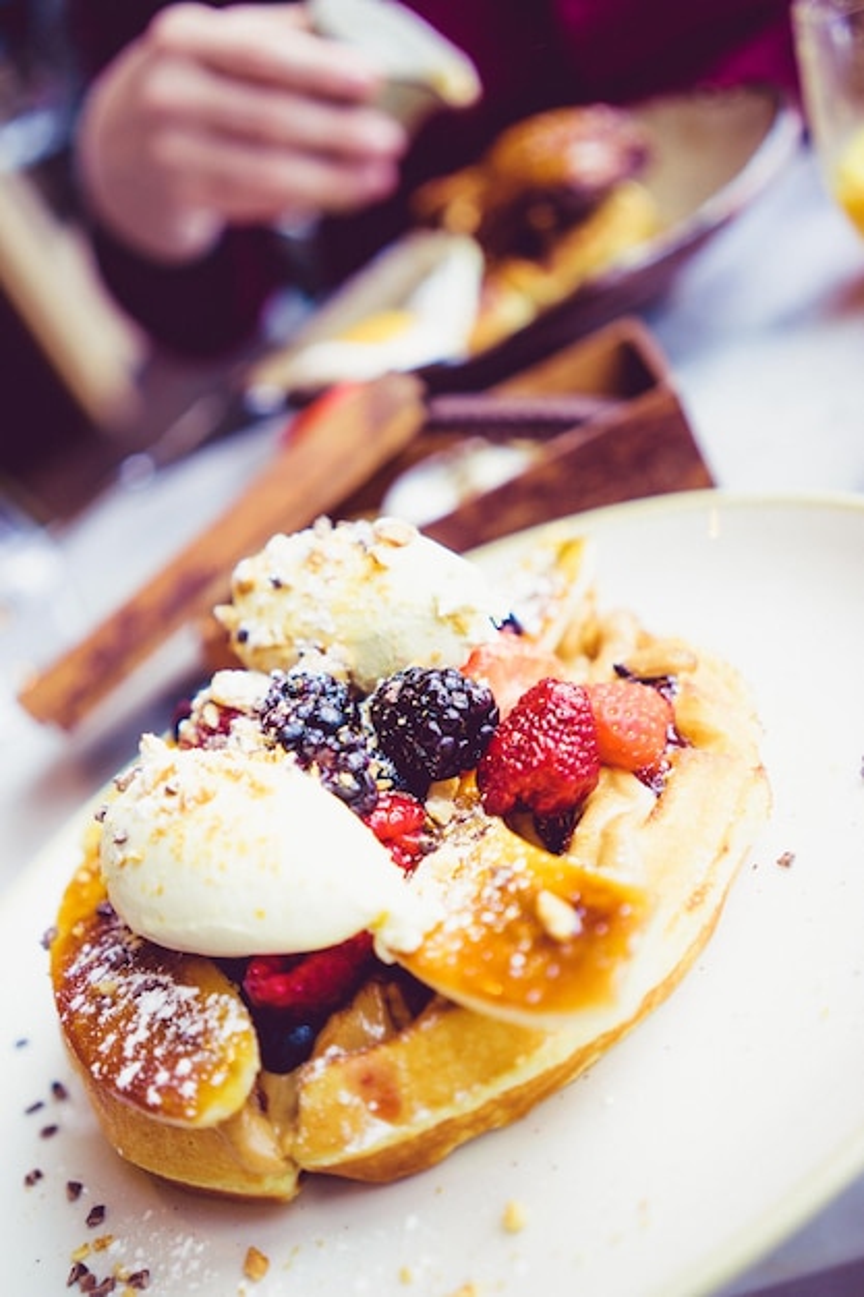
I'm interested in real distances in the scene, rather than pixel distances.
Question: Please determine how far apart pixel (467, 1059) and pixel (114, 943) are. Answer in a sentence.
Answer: The distance is about 85 mm.

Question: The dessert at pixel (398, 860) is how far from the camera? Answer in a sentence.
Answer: I'd say 364 mm.

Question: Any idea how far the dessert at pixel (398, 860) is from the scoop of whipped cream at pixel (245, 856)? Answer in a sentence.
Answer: I'd say 33 mm.

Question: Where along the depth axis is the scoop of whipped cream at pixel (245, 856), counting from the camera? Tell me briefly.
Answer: Estimated at 348 mm.

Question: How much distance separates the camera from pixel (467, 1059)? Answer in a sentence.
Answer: It's 345 mm away.

